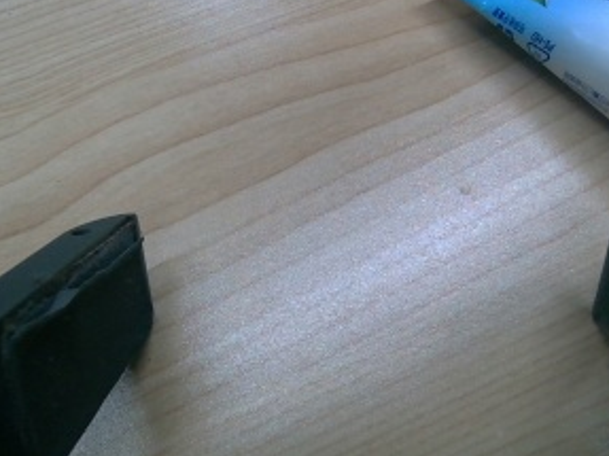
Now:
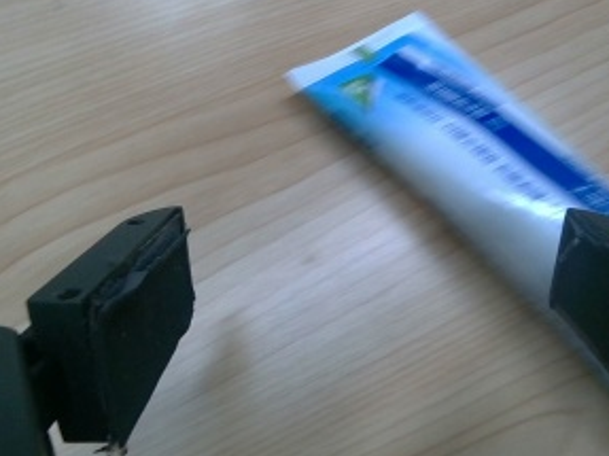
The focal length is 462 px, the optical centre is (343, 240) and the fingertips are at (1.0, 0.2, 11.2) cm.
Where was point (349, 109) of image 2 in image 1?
[514, 3]
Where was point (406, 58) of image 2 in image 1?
out of view
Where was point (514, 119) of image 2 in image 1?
out of view
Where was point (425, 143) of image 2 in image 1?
out of view
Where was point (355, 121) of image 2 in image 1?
[524, 18]
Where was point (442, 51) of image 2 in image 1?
out of view
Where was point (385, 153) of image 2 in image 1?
[564, 56]
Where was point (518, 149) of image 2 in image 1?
out of view
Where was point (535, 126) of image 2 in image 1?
out of view
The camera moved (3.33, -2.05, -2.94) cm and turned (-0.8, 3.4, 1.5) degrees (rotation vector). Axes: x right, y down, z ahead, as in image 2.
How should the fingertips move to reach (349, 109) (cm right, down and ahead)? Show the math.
Same point in image 1: (514, 3)
Lens distortion: small
Without the rotation = (514, 3) rotated by (0.8, -3.4, -1.5) degrees = (478, -4)
Shift in x = 478 − 349 = 129 px
Pixels from centre = 478 − 343 = 135 px
Depth = (focal length × move right − pixels from centre × move ahead) ÷ shift = (462 × 3.33 − 135 × (-2.94)) ÷ 129 = (1538.46 − (-396.9)) ÷ 129 = 1935.36 ÷ 129 = 15.0 cm
Right of the camera = (x − centre x) × depth ÷ focal length = (349 − 343) × 15.0 ÷ 462 = 0.2 cm
Down from the camera = (y − centre y) × depth ÷ focal length = (109 − 240) × 15.0 ÷ 462 = -4.3 cm
From the fingertips = (right, down, depth) − fingertips = (0.2, -4.3, 15.0) − (1.0, 0.2, 11.2) = (-0.8, -4.5, 3.8) cm
Would closing now pinch that exact spot? no
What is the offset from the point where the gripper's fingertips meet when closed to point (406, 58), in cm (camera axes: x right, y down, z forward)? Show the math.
Same point in image 1: out of view, so can't triangulate
Estimated depth ≈ 15.7 cm
Right of the camera = (x − centre x) × depth ÷ focal length = (406 − 343) × 15.7 ÷ 462 = 2.1 cm
Down from the camera = (y − centre y) × depth ÷ focal length = (58 − 240) × 15.7 ÷ 462 = -6.2 cm
From the fingertips = (right, down, depth) − fingertips = (2.1, -6.2, 15.7) − (1.0, 0.2, 11.2) = (1.1, -6.4, 4.5) cm
Would closing now pinch that exact spot? no
